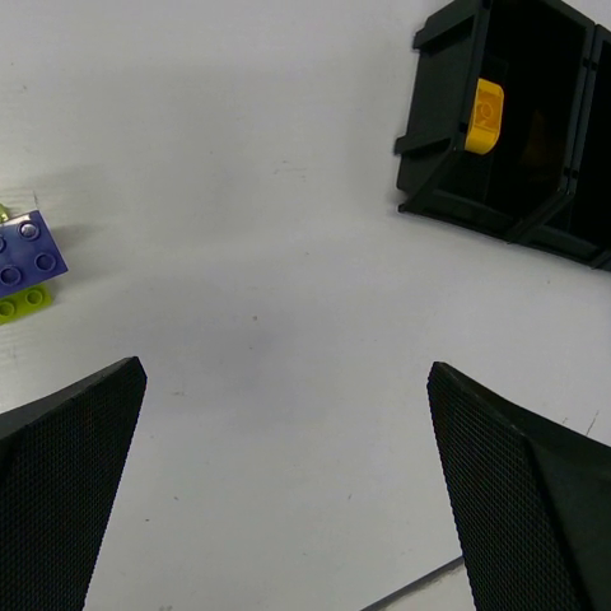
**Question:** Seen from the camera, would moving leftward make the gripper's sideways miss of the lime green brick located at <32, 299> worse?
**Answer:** No

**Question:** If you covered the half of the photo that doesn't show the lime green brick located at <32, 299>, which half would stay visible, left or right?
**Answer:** Left

